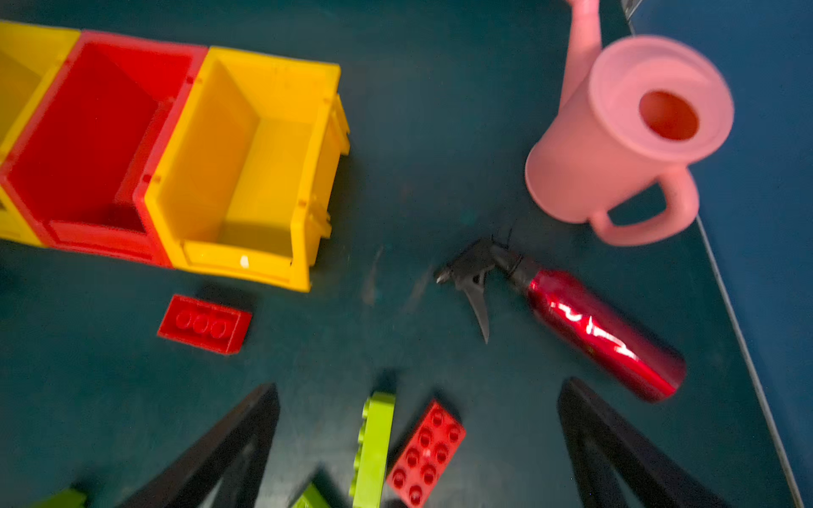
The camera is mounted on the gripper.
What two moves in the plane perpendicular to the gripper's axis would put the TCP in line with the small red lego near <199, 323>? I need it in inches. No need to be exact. left by 7 inches and down by 4 inches
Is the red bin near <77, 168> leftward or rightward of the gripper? left
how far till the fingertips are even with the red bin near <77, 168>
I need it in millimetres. 198 millimetres
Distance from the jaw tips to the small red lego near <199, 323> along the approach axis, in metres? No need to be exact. 0.13 metres
